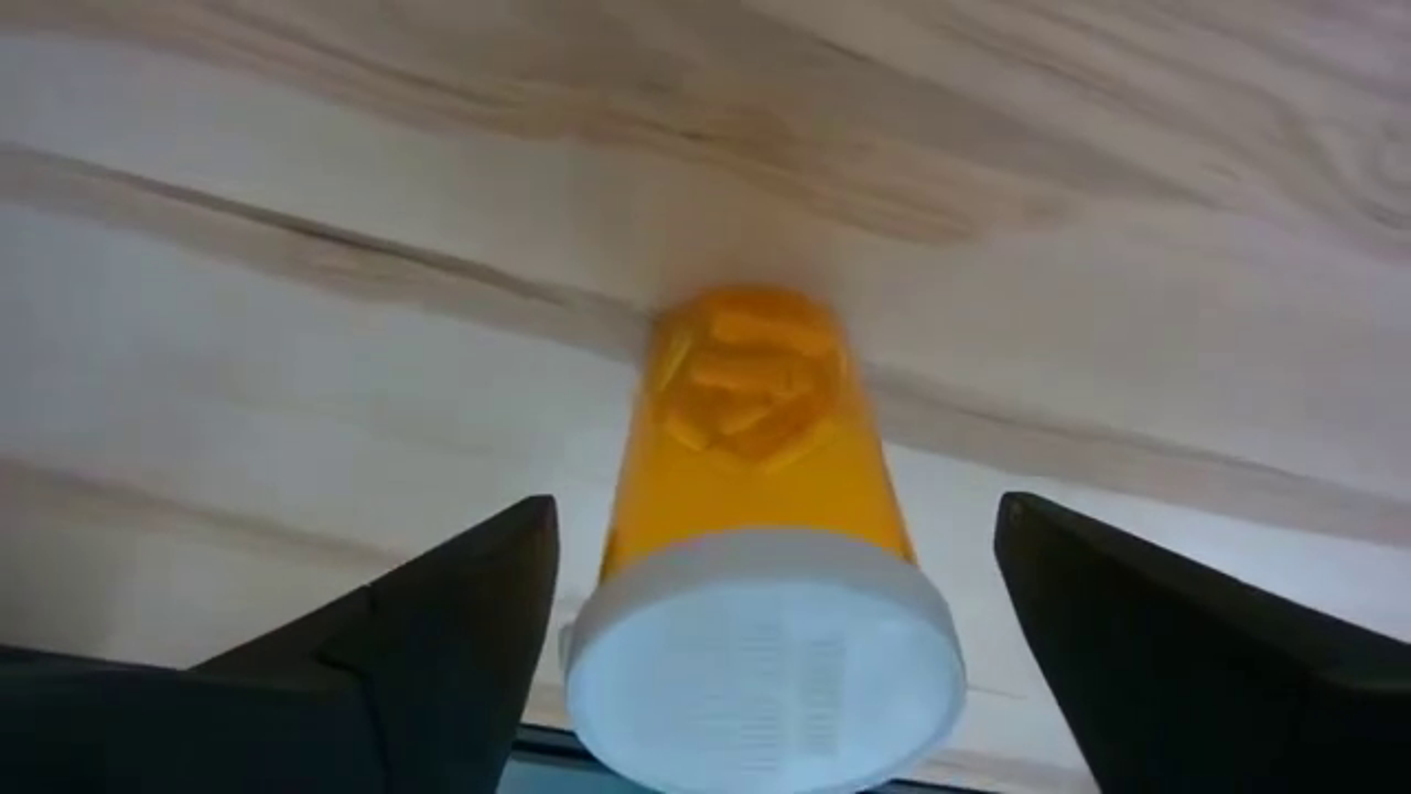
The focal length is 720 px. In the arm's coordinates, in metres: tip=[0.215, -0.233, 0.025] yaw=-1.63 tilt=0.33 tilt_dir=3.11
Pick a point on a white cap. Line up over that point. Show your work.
White cap: pixel (761, 649)
Spot straight below the gripper: (777, 527)
Offset right in the image ≈ -0.005 m
Offset up in the image ≈ 0.018 m, ignoring height (the point only appears below the landing spot because of the viewpoint)
Image right, in the arm's axes = (cos(yaw), sin(yaw)) = (cos(-1.63), sin(-1.63)) = (-0.059, -0.998)
Image up, in the arm's axes = (-sin(yaw), cos(yaw)) = (0.998, -0.059)
Move = offset right × image right + offset up × image up = -0.005 × (-0.059, -0.998) + 0.018 × (0.998, -0.059) = (0.018, 0.004) m
New position = tip + move = (0.215, -0.233) + (0.018, 0.004) = (0.233, -0.229) m
Distance to move = √(0.018² + 0.004²) = 0.018 m
Already lined up (within 0.02 m)? 0.018 < 0.02, so yes
